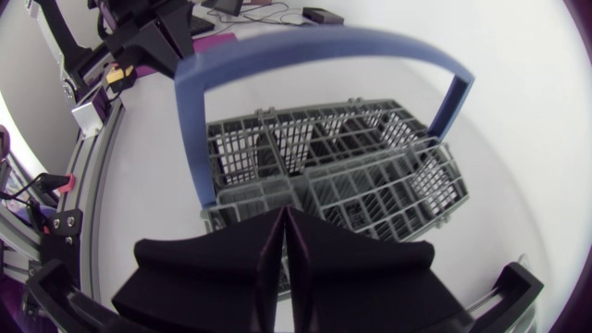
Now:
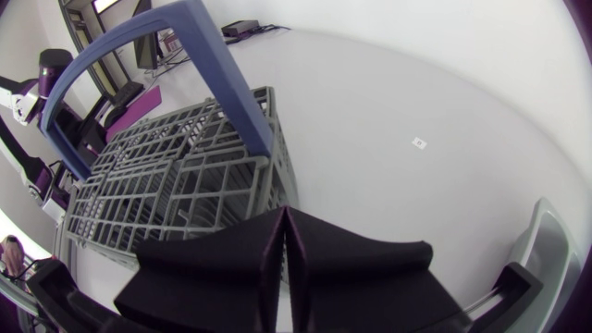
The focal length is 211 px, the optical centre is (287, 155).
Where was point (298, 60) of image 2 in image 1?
[388, 82]
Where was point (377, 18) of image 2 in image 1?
hidden
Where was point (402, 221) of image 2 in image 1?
[455, 237]
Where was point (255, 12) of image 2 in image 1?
[341, 10]
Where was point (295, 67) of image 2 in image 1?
[387, 87]
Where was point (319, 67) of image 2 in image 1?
[406, 99]
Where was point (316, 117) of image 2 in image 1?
hidden
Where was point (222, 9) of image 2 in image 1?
out of view
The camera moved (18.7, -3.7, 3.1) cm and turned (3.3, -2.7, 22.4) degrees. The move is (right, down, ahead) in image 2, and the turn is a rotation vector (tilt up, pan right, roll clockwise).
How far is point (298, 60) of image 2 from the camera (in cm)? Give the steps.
In image 1: (388, 82)
Lens distortion: too large to triangulate
Estimated depth ~ 49.5 cm
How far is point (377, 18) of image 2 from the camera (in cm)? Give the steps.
In image 1: hidden, so can't triangulate
Estimated depth ~ 43.5 cm
